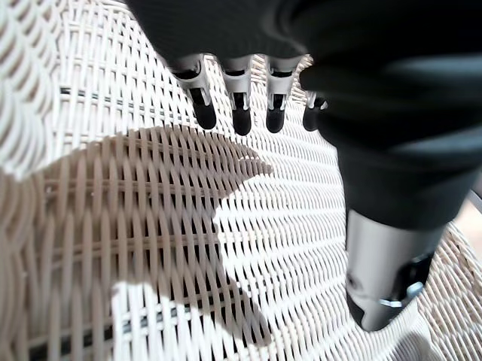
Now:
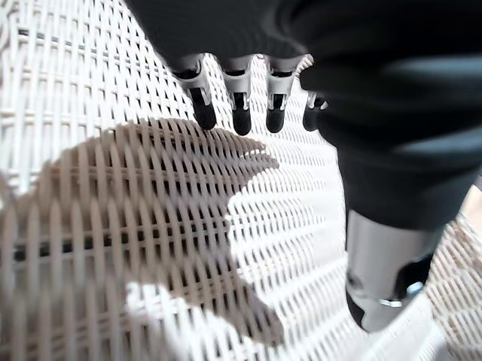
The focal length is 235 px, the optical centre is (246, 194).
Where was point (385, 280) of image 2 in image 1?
on the gripper
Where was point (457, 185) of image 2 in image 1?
on the gripper
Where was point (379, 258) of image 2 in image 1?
on the gripper
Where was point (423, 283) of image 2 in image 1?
on the gripper
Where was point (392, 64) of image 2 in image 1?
on the gripper
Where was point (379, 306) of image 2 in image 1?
on the gripper
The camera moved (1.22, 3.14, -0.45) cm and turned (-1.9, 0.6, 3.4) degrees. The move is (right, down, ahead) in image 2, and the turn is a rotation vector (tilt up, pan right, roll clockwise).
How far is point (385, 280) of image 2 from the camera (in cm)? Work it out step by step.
In image 1: it moves with the camera, so can't triangulate
Depth by eye ~ 7.3 cm
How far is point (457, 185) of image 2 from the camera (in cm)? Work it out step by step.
In image 1: it moves with the camera, so can't triangulate
Depth by eye ~ 5.2 cm
